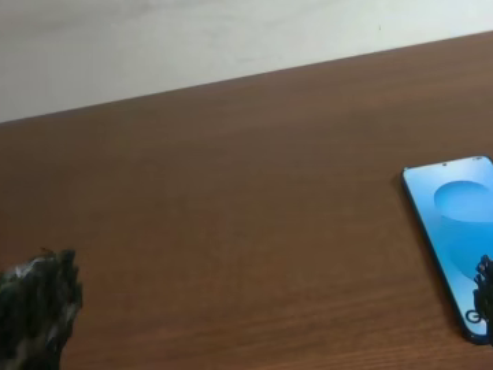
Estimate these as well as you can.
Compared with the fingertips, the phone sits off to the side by 13.6 cm to the right.
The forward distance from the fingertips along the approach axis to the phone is 17.8 cm.
